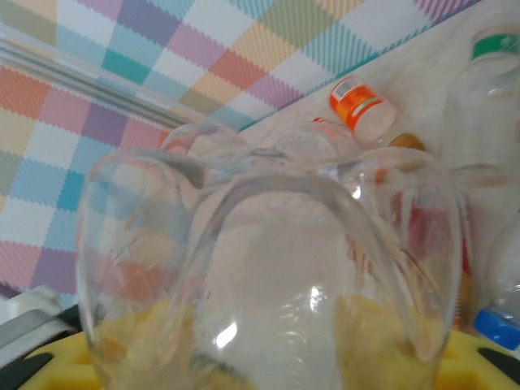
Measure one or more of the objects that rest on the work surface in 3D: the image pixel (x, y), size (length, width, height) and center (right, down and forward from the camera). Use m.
1. orange labeled bottle: [372, 119]; [0.139, 0.056, 0.063]; [0.147, -0.091, 0.407] m

